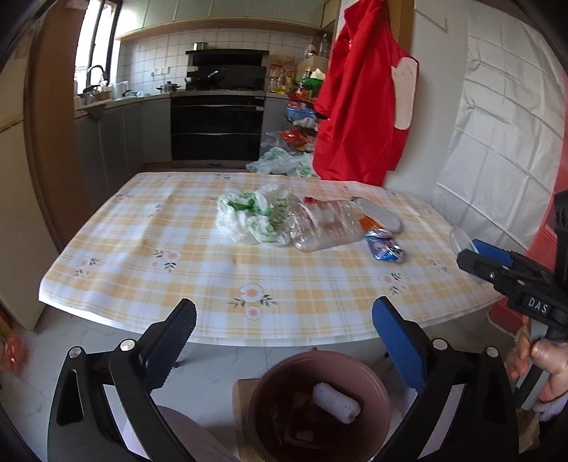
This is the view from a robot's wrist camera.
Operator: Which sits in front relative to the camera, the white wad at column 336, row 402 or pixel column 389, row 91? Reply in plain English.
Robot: the white wad at column 336, row 402
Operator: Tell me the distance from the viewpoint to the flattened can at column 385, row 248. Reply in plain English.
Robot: About 43.6 centimetres from the camera.
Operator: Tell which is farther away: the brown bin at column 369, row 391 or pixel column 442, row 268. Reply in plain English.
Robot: Pixel column 442, row 268.
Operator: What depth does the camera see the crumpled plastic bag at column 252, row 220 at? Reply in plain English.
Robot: The crumpled plastic bag at column 252, row 220 sits about 41.2 centimetres away.
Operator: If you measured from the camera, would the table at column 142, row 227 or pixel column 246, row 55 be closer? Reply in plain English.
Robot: The closer one is the table at column 142, row 227.
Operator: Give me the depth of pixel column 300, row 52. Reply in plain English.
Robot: The depth is 183.7 centimetres.
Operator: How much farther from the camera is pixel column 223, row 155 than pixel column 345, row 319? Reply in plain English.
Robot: Looks like 170.1 centimetres.
